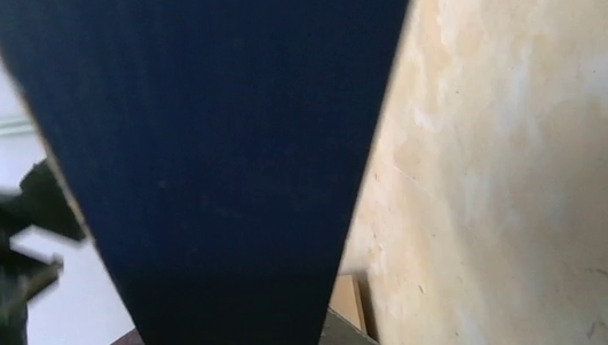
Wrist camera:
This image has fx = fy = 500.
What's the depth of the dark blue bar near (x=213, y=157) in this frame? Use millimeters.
About 44 millimeters.
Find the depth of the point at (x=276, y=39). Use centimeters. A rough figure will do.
About 4 centimeters.
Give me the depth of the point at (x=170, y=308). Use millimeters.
About 60 millimeters.
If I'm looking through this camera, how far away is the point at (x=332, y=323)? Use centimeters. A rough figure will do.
About 10 centimeters.
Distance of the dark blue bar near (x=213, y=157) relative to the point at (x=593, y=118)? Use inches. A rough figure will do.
About 3 inches.
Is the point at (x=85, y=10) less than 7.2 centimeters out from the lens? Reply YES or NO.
YES.
